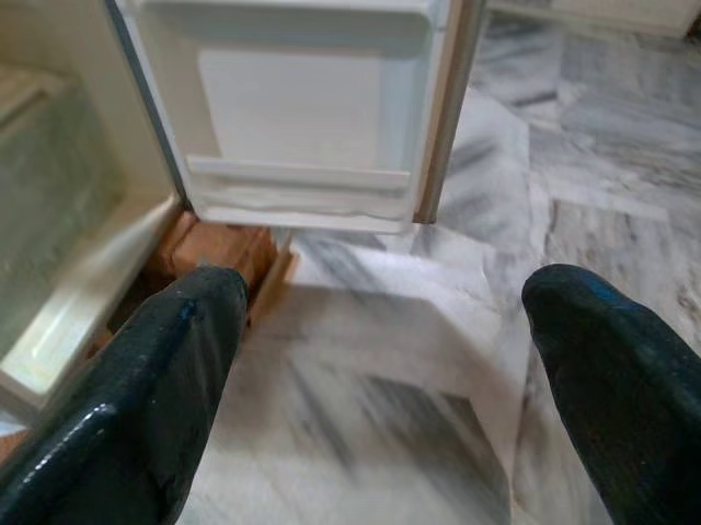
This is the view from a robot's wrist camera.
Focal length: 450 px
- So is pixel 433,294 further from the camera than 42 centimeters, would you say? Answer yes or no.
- Yes
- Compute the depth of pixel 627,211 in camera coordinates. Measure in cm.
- Approx. 119.4 centimeters
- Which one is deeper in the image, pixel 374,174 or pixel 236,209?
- Pixel 236,209
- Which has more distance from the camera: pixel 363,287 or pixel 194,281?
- Pixel 363,287
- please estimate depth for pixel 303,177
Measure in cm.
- Approx. 64.4 centimeters
